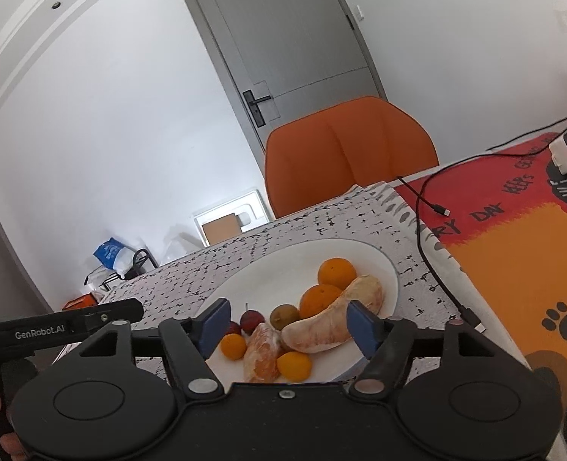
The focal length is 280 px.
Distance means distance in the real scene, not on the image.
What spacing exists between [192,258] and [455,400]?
558 millimetres

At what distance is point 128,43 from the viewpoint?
1363mm

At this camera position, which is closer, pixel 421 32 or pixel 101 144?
pixel 421 32

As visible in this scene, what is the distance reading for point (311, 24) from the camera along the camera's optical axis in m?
1.358

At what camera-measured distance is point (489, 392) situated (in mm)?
43

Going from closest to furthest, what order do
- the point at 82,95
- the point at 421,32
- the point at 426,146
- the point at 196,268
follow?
the point at 196,268, the point at 426,146, the point at 421,32, the point at 82,95

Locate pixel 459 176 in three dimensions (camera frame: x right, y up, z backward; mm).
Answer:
(299, 93, -412)

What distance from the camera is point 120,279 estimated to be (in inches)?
74.70

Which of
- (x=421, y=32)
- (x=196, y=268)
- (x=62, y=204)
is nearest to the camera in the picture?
(x=196, y=268)

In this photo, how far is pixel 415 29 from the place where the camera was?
2.723 ft

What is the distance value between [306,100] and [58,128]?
1.852m

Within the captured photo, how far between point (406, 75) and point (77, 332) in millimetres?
1482

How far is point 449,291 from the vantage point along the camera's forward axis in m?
0.203

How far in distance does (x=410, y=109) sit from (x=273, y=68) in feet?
2.648

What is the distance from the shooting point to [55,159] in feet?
5.385

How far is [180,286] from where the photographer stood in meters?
0.452

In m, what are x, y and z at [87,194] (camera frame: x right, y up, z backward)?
(-1.483, 0.282, -1.767)

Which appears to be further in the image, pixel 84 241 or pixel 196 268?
pixel 84 241

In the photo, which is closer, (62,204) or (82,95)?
(82,95)

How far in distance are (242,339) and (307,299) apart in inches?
2.84

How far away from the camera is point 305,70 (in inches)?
58.02

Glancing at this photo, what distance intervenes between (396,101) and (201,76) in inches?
45.69

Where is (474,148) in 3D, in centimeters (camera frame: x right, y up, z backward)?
(71.4, 31.2, -85.3)
